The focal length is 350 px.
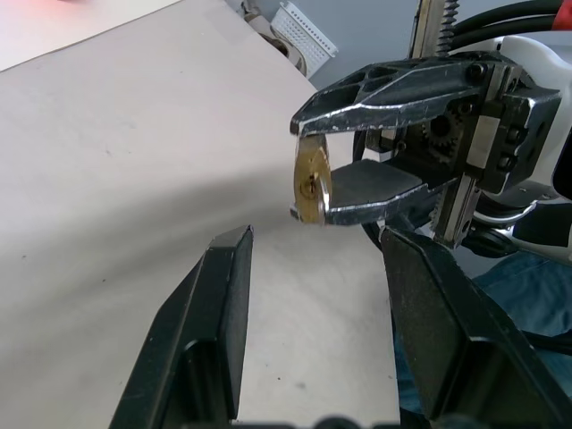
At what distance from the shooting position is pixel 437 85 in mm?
110

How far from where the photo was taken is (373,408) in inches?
10.27

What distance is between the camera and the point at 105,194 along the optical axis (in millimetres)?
213

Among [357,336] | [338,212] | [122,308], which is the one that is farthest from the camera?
[357,336]

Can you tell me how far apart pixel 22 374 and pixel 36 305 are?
3.0 cm

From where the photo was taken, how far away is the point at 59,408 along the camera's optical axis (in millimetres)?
142

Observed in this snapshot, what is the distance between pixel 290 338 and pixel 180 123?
19.2 cm

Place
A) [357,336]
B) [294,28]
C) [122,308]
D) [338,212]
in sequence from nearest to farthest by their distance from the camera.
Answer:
[338,212] → [122,308] → [357,336] → [294,28]

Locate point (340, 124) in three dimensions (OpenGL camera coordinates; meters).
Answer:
(0.014, 0.024, -0.093)

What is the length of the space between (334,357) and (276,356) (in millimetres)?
56

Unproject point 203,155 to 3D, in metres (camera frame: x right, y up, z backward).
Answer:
(-0.069, 0.051, -0.294)

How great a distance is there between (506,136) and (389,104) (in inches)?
2.10

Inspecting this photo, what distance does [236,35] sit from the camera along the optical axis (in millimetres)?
449

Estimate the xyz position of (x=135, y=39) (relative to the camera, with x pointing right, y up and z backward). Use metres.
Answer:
(-0.132, 0.155, -0.306)

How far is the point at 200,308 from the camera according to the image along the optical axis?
65 millimetres

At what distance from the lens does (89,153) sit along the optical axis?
0.221 meters

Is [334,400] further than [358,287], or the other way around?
[358,287]

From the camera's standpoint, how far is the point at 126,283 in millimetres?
192

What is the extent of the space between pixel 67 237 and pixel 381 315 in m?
0.268

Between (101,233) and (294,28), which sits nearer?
(101,233)

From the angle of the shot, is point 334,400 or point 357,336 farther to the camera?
point 357,336

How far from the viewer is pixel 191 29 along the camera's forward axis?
0.381 m
